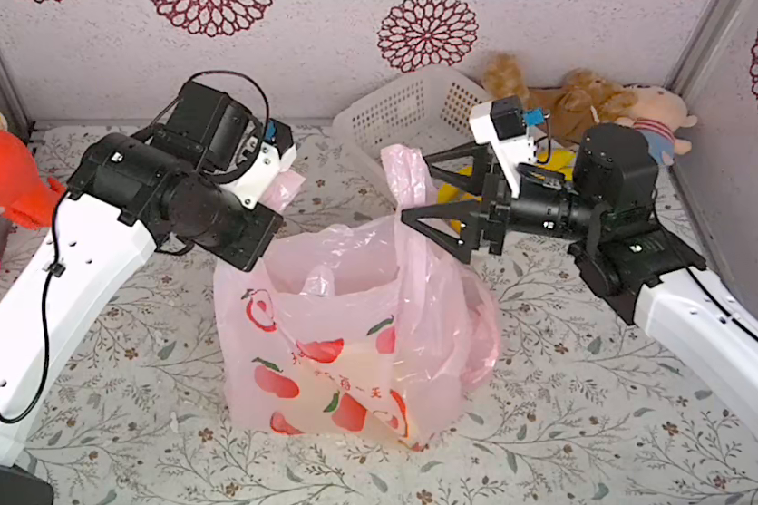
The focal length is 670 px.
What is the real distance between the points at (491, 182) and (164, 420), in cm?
53.9
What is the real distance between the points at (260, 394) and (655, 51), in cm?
89.5
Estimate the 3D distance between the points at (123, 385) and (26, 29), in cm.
61.1
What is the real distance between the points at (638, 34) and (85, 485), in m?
1.092
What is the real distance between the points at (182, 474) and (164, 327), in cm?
21.0
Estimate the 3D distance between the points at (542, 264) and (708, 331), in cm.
52.9
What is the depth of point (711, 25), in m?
1.091
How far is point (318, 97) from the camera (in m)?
1.235
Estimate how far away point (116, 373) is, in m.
0.933
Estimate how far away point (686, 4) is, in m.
1.099
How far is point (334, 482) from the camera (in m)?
0.842
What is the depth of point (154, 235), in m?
0.505
